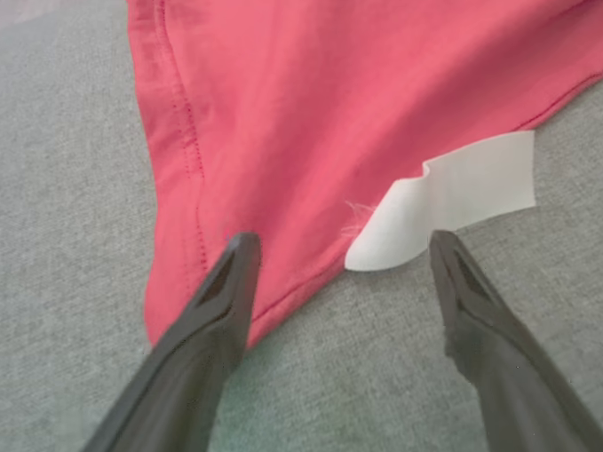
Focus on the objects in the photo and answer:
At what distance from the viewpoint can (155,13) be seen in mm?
212

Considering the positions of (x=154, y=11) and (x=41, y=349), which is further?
(x=154, y=11)

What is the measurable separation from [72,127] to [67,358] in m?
0.112

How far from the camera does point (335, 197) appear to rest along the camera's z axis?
0.428 ft

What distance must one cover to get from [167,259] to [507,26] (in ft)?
0.451

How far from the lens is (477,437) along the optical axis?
0.327 ft

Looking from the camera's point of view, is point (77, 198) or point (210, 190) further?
point (77, 198)

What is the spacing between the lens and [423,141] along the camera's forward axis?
0.458 ft

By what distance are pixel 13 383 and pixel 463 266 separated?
0.427ft

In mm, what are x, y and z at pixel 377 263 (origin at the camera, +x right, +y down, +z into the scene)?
(21, 10, 119)

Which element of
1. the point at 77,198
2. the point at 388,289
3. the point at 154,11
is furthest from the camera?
the point at 154,11

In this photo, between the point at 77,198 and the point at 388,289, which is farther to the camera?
the point at 77,198

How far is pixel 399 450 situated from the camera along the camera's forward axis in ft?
0.334

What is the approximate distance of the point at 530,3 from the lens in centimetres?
14.4

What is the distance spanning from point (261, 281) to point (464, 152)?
6.7cm

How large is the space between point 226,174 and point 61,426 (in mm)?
83

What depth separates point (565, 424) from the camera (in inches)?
2.23

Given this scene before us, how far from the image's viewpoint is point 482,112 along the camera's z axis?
142 millimetres

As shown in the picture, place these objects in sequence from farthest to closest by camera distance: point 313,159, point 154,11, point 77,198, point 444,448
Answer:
point 154,11 > point 77,198 > point 313,159 > point 444,448

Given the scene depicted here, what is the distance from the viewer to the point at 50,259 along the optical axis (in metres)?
0.155

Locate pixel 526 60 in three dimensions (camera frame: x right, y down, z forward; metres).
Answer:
(0.080, -0.059, 0.145)

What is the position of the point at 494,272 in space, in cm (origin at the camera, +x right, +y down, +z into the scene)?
(5.4, 1.3, 11.8)

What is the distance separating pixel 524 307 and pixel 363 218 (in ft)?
0.166
